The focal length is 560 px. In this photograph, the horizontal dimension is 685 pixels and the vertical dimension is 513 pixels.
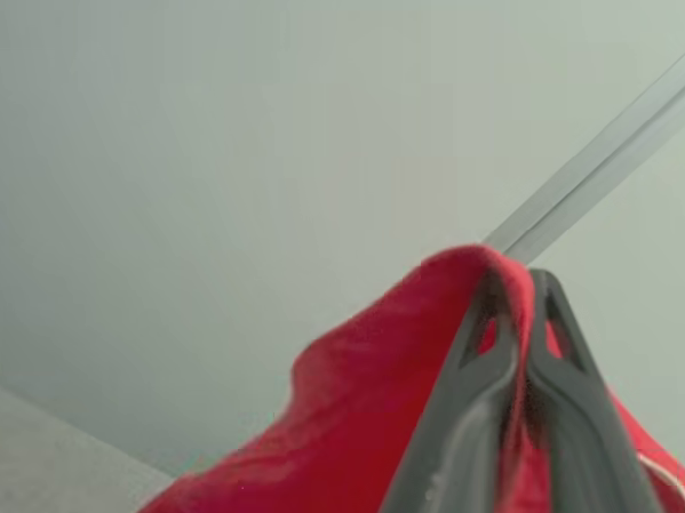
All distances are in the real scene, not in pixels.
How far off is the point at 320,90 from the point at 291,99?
28 mm

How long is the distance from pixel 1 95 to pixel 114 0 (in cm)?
12.4

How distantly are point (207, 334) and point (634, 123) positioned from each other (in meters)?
0.509

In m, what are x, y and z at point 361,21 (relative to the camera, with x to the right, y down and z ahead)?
(0.018, -0.216, 0.522)

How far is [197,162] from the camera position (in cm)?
56.6

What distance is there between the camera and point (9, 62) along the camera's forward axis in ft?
1.744

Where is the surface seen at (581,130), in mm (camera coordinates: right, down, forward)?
(252, -138, 563)

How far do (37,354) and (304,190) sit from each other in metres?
0.306

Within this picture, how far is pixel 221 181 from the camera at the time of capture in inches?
22.59

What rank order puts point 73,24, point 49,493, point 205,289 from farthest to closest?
point 205,289
point 73,24
point 49,493

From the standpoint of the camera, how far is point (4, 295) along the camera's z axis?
23.82 inches

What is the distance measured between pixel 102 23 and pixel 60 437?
338mm

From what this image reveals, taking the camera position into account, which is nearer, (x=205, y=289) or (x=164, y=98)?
(x=164, y=98)

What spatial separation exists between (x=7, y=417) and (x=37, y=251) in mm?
274

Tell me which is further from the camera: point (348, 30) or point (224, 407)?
point (224, 407)

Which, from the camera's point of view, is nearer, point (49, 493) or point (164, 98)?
point (49, 493)

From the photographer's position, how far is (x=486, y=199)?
1.932 ft

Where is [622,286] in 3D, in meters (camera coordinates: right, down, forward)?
(0.343, 0.037, 0.640)

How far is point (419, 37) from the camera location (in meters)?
0.528

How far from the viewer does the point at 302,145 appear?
0.563 meters

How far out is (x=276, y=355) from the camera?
2.115ft

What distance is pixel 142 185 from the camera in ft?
1.878

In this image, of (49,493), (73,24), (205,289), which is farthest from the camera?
(205,289)
